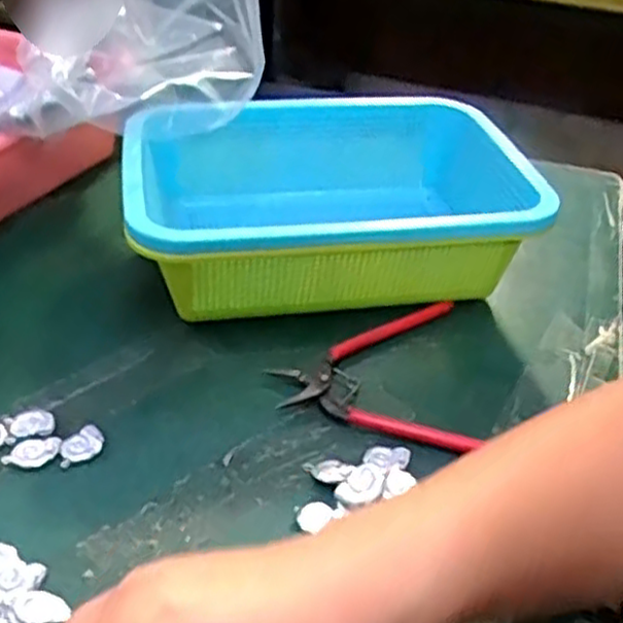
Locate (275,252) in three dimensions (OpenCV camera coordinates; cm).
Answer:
(-2.1, -3.3, 43.1)

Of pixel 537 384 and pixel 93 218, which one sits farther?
pixel 93 218

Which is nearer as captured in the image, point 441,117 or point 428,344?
point 428,344

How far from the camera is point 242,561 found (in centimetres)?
25.1

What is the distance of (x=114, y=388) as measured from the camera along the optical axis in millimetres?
436

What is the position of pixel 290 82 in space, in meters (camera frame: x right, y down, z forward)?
(-0.056, -0.620, 2.052)

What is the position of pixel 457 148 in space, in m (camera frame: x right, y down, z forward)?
(0.111, -0.123, 0.573)

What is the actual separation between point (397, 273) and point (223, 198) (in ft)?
0.562

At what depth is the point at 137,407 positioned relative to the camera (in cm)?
42.4

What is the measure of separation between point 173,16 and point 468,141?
0.800 ft

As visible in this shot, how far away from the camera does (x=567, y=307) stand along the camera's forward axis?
0.521m

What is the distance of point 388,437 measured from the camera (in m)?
0.410

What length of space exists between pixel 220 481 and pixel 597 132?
80.67 inches

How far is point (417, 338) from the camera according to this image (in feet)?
1.561

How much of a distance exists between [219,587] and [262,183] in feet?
1.311

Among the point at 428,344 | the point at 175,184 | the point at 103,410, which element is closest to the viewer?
the point at 103,410

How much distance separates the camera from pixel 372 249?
0.445 metres

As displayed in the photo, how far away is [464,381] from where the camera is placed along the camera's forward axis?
1.494ft

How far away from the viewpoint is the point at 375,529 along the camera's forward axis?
0.858ft

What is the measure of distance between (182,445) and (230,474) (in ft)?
0.106

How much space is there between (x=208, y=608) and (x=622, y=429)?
0.176 metres

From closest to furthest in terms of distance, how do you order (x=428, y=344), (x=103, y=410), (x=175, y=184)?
1. (x=103, y=410)
2. (x=428, y=344)
3. (x=175, y=184)

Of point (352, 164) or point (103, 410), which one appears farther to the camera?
point (352, 164)
